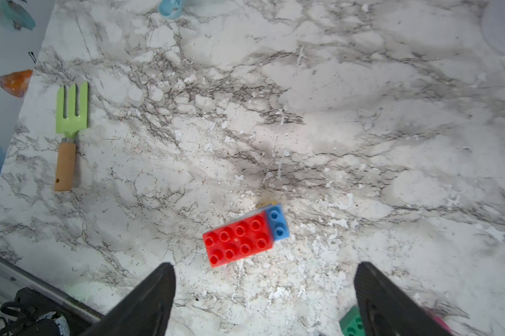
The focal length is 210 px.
The green brick, left of the hand or right of it? Tell me briefly.
=> From what I can see, right.
Vertical offset of the green brick w.r.t. gripper axis, gripper frame. Answer in a sentence.
=> Nudge it 8.0 inches down.
Report the depth value at the green brick. Tell me briefly.
=> Approximately 10.1 inches.
